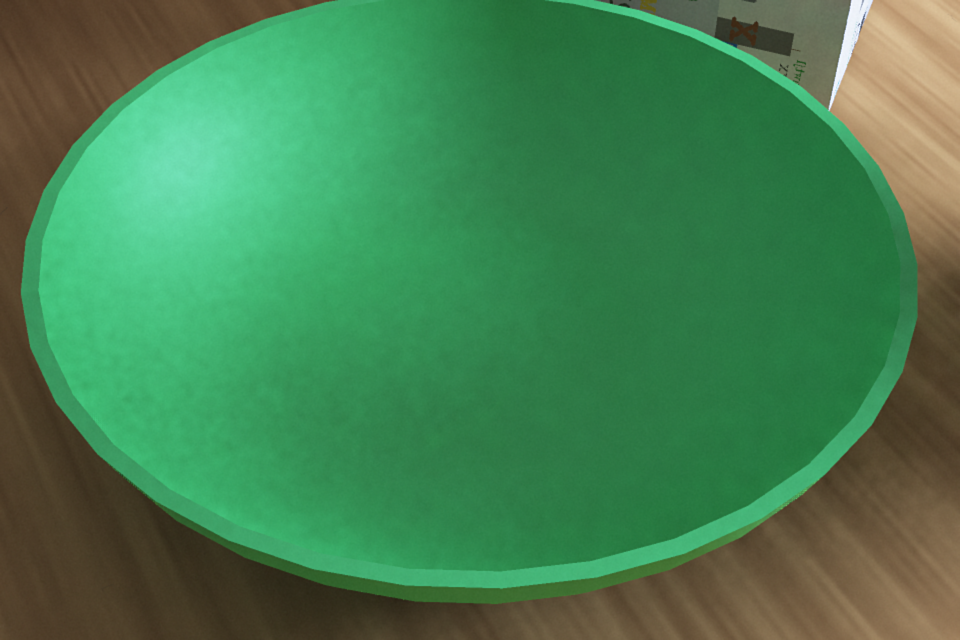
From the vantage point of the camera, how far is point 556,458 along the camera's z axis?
285mm

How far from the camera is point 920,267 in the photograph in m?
0.330

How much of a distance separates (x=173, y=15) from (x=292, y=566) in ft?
0.685

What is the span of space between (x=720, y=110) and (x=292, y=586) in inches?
5.31

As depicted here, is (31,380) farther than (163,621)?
Yes

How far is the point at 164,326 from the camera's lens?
29.6 centimetres

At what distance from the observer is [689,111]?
327 mm

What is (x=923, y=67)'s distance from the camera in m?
0.383

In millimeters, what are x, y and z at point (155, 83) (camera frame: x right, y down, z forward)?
(-65, -48, 310)

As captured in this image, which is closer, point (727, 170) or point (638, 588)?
point (638, 588)

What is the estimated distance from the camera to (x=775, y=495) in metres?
0.236

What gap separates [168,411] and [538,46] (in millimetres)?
119

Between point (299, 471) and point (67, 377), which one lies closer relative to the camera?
point (67, 377)

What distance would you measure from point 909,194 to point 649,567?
0.501 feet

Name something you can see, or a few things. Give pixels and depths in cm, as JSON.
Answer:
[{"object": "bowl", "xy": [469, 294], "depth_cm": 31.6}]

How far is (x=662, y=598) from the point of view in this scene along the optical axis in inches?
10.54

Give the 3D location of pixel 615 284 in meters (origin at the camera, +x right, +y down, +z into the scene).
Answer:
(0.028, -0.007, 0.319)

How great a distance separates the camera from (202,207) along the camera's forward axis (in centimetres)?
31.6
